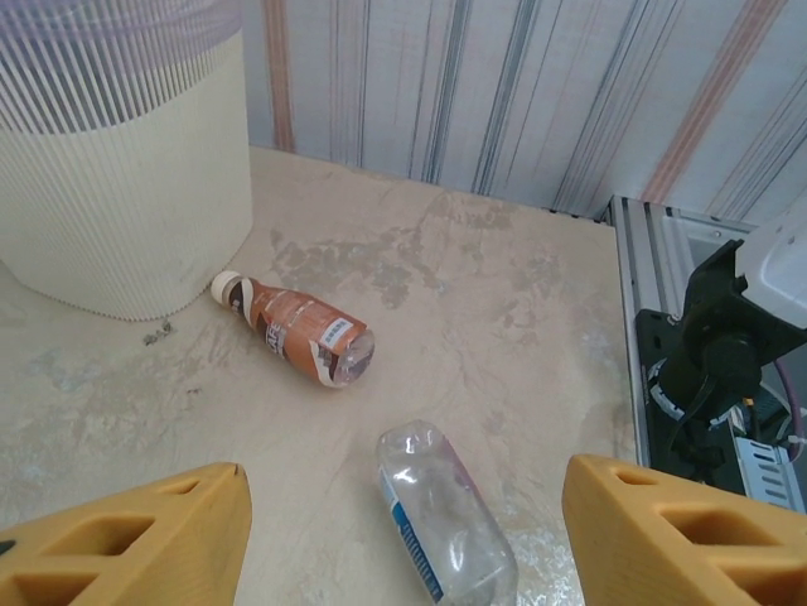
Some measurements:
From the wrist cam's point of view, where is the bottle near x=460, y=552 relative to the gripper's aim, horizontally and vertically? Round it. Write numbers in words. -> right four centimetres and down twenty centimetres
The blue label, left of the hand or right of it? -> right
Estimate the distance from the camera to the bottle near x=460, y=552. Round it. Write numbers in words. -> thirty-one centimetres
how much further does the gripper need to advance to be level with the blue label
Round it. Write numbers in words. -> fourteen centimetres
